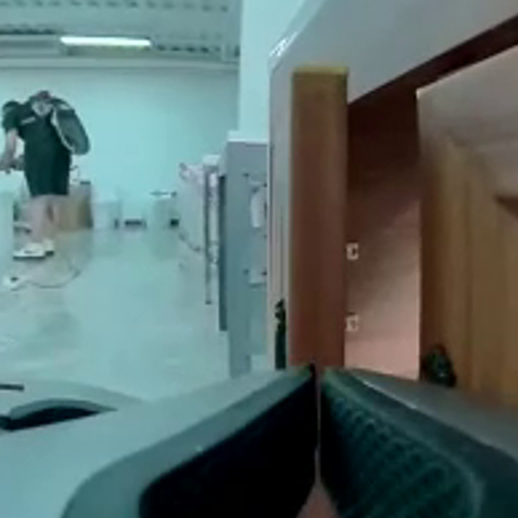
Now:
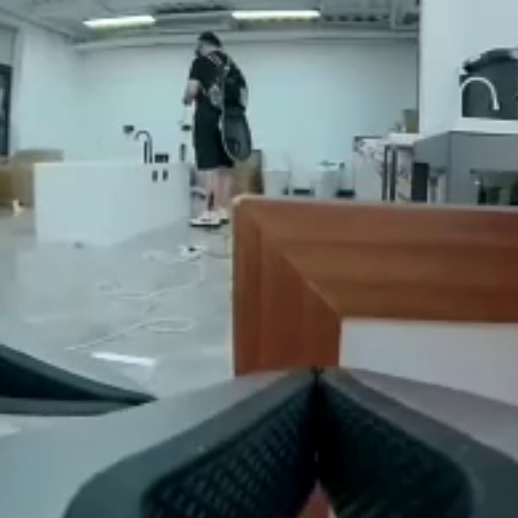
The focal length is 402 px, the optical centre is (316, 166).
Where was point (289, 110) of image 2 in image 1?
[116, 138]
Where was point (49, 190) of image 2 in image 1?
out of view
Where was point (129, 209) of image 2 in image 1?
out of view
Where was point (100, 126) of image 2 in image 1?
out of view
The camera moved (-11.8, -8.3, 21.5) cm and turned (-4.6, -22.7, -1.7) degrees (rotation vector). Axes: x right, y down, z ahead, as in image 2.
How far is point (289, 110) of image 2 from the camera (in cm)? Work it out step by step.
Match in image 1: (116, 138)
Lens distortion: too large to triangulate
Depth by eye ≈ 601.4 cm
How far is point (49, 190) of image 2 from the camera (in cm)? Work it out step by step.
Match in image 1: out of view, so can't triangulate
Depth by eye ≈ 286.2 cm
